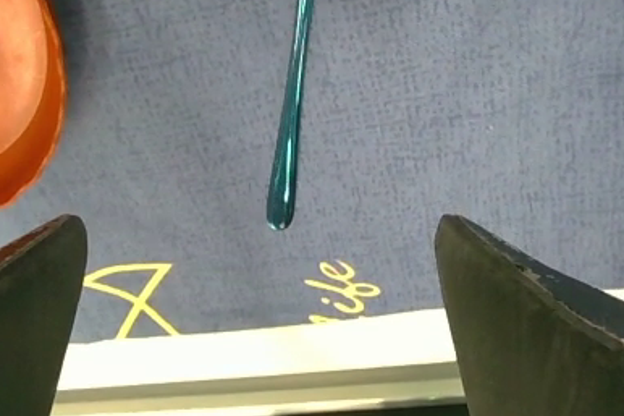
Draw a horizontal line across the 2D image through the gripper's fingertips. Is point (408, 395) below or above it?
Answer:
Below
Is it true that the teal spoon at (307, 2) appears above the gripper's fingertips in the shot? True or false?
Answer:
True
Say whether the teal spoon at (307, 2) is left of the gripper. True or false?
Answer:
False
